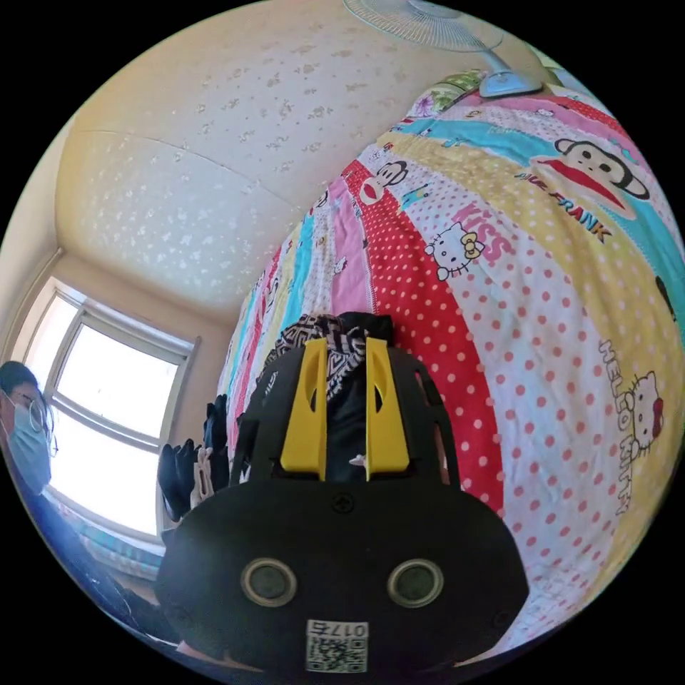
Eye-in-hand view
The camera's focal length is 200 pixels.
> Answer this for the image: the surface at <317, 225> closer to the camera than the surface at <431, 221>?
no
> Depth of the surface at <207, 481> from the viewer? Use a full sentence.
The surface at <207, 481> is at a depth of 466 millimeters.
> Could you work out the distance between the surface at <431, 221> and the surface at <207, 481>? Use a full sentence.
The actual distance between the surface at <431, 221> and the surface at <207, 481> is close to 847 millimeters.
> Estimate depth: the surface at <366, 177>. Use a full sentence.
As far as I can tell, the surface at <366, 177> is 475 millimeters from the camera.
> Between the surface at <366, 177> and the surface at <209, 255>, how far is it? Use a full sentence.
The surface at <366, 177> lies at a distance from the surface at <209, 255> of about 1038 millimeters.
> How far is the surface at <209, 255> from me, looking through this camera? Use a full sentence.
The surface at <209, 255> has a depth from the camera of 993 millimeters.
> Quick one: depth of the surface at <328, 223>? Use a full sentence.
The distance from the camera to the surface at <328, 223> is 582 millimeters.
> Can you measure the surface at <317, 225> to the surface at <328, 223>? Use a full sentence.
The 3D distance between the surface at <317, 225> and the surface at <328, 223> comes to 95 millimeters.
